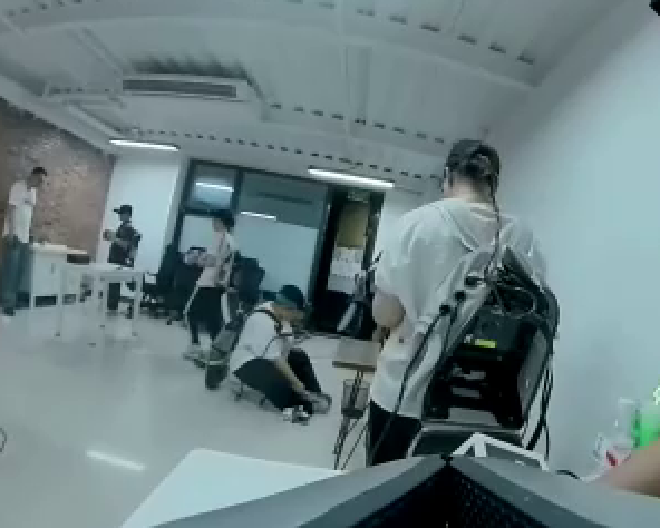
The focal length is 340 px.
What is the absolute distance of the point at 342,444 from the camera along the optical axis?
198.1 centimetres

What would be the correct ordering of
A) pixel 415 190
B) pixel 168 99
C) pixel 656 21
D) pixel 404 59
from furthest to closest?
pixel 415 190, pixel 168 99, pixel 404 59, pixel 656 21

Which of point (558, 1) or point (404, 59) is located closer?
point (558, 1)

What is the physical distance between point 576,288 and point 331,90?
288.1cm

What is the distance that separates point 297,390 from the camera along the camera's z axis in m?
2.491

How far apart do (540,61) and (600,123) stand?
3.472ft

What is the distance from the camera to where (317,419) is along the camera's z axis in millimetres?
2399

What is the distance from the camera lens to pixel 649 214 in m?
0.832

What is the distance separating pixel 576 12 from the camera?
55.14 inches

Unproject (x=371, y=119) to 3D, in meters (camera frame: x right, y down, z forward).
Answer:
(0.385, -1.579, 3.594)

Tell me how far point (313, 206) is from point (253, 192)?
76.7 cm

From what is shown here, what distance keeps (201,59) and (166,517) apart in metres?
3.597

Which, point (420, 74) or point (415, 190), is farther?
point (415, 190)

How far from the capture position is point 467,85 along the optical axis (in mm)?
2493

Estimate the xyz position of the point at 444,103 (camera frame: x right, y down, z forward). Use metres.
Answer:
(0.970, -1.505, 2.865)

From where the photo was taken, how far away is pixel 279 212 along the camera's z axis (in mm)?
4276

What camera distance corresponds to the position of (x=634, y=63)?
0.979m

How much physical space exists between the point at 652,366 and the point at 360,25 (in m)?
2.557

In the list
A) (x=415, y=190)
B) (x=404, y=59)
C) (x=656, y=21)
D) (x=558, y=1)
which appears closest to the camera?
(x=656, y=21)

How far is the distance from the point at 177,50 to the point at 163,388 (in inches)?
113.38

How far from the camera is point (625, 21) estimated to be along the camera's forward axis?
3.426 feet

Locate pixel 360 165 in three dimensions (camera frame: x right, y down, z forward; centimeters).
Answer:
(32.7, -118.3, 407.7)

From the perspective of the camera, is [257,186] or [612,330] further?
[257,186]
